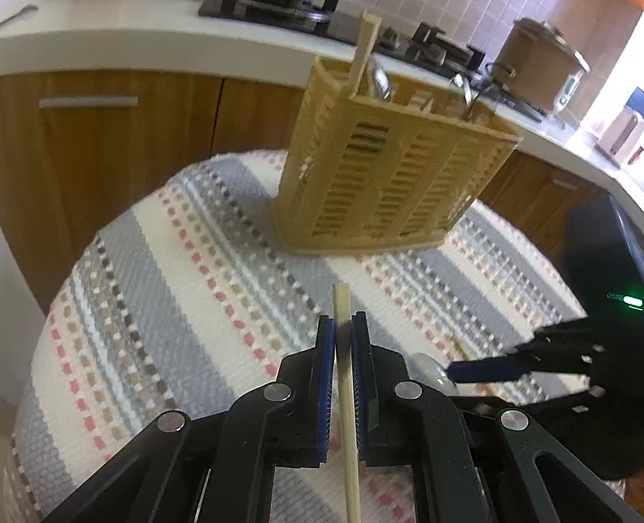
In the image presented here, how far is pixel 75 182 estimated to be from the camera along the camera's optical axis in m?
0.399

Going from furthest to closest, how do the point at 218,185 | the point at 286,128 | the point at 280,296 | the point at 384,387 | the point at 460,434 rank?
1. the point at 286,128
2. the point at 218,185
3. the point at 280,296
4. the point at 384,387
5. the point at 460,434

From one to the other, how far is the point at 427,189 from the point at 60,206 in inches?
20.86

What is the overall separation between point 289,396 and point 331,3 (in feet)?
2.395

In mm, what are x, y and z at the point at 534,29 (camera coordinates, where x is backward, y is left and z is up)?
(-654, -595, 654)

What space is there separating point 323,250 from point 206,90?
0.825ft

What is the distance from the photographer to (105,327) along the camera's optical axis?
19.5cm

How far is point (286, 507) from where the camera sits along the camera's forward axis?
0.534ft

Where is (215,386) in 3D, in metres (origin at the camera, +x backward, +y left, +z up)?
(-0.199, 0.068, -0.080)

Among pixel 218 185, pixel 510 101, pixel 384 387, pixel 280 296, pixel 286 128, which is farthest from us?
pixel 510 101

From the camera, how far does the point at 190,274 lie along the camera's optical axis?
0.244 meters

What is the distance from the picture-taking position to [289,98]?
396 millimetres

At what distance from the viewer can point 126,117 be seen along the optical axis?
1.155 feet

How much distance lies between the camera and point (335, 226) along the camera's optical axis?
0.274 meters

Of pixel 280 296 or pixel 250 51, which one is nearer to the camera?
pixel 280 296

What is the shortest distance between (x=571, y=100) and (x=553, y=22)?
0.368 meters

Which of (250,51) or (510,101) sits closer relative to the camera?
(250,51)

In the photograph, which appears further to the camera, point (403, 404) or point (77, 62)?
point (77, 62)

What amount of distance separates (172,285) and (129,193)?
0.998 ft

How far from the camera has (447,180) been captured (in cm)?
26.3

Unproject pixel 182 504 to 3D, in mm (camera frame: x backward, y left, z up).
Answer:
(-52, 29, -50)

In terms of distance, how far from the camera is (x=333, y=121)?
19.4 centimetres

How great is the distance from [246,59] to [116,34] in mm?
160
